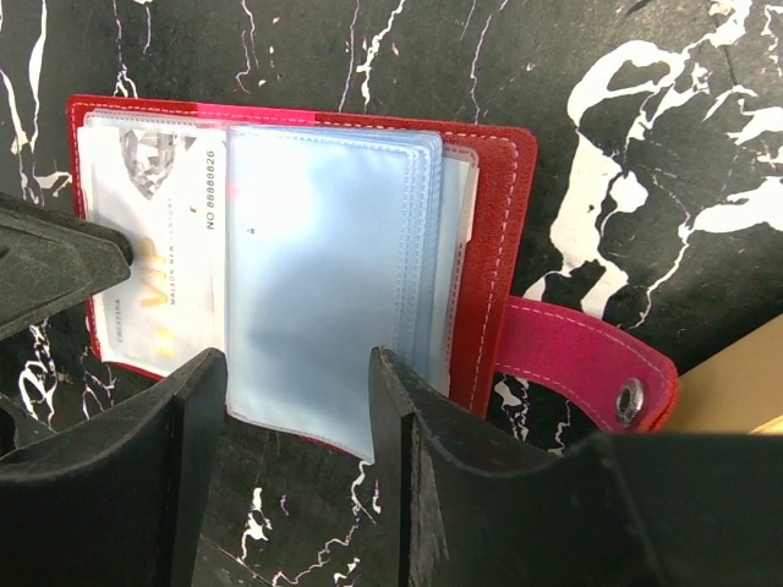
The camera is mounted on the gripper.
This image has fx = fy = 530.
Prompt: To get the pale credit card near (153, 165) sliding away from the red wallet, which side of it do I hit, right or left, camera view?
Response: right

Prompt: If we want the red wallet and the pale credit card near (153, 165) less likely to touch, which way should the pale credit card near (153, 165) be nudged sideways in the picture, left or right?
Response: left

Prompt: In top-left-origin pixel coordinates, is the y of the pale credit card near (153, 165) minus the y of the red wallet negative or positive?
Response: negative

